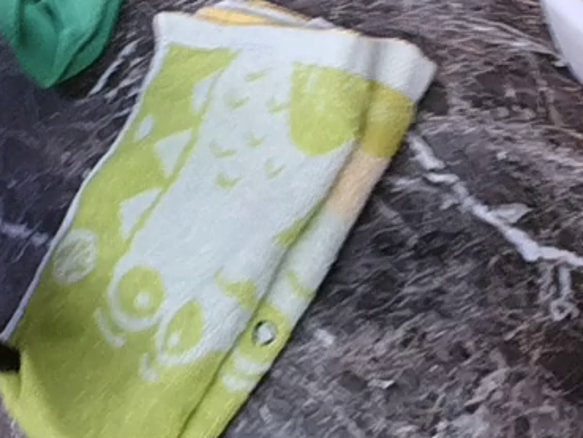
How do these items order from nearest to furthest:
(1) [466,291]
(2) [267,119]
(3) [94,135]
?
1. (1) [466,291]
2. (2) [267,119]
3. (3) [94,135]

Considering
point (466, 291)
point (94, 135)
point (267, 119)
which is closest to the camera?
point (466, 291)

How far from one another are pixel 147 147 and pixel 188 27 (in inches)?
2.57

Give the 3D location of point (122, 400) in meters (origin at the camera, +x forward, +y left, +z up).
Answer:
(0.217, 0.073, -0.079)

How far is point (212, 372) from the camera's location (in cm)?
21.0

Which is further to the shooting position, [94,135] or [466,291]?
[94,135]

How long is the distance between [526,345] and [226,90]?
16.5 centimetres

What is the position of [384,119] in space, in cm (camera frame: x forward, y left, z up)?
(21.3, -3.7, 4.0)

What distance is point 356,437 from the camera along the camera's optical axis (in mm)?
202

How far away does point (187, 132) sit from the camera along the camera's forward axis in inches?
9.43

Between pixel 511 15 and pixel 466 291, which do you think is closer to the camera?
pixel 466 291

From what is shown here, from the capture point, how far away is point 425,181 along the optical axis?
0.220 meters

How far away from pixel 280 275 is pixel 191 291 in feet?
0.125

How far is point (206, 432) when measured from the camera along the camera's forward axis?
211 millimetres

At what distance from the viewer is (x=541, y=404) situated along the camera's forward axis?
18.3cm

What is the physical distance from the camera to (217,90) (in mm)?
238

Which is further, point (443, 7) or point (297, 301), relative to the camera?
point (443, 7)

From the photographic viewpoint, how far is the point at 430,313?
0.206m

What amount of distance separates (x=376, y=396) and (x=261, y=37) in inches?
6.37

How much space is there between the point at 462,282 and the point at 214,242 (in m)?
0.102

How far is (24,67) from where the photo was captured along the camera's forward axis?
0.298 meters

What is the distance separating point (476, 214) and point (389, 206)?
36 millimetres

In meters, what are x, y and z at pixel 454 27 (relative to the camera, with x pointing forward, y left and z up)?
(0.233, -0.076, 0.088)
